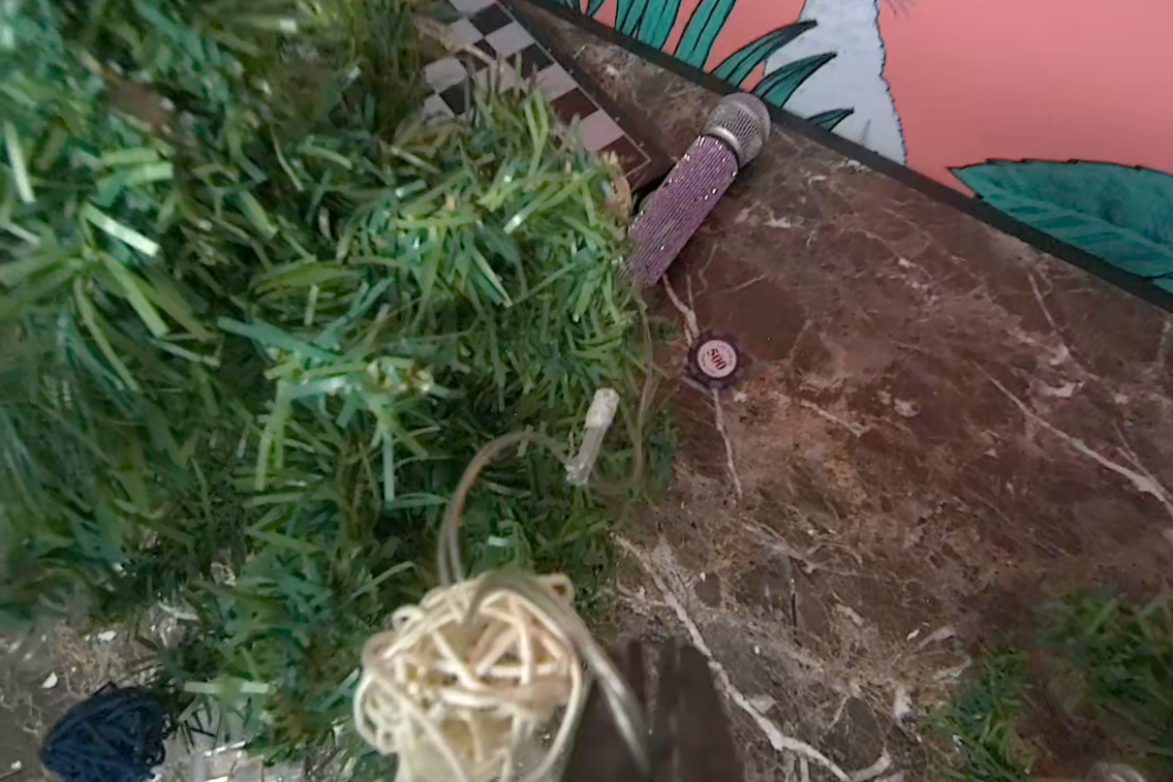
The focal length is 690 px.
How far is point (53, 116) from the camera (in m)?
0.127
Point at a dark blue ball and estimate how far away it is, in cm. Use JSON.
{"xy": [102, 746], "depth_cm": 19.4}
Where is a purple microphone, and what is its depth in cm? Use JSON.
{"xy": [704, 193], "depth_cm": 50.9}
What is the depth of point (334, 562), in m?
0.156
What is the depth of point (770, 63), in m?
0.606
